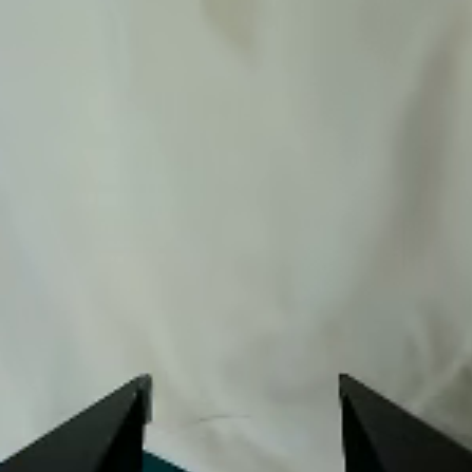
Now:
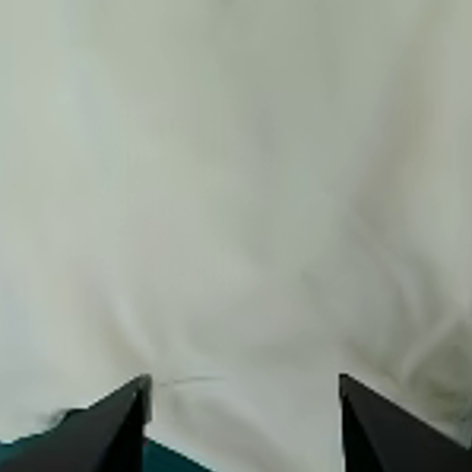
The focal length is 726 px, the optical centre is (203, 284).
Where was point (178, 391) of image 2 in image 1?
[217, 426]
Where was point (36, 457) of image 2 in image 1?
on the gripper
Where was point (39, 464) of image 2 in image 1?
on the gripper
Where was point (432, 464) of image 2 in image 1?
on the gripper
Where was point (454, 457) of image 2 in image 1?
on the gripper
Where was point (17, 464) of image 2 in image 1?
on the gripper
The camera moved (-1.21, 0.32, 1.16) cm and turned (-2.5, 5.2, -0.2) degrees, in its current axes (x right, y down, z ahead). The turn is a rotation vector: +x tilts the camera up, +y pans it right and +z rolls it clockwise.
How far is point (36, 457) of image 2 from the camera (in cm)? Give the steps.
Match in image 1: it moves with the camera, so can't triangulate
Depth by eye ≈ 12.4 cm
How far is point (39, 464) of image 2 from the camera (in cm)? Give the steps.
Match in image 1: it moves with the camera, so can't triangulate
Depth by eye ≈ 12.1 cm
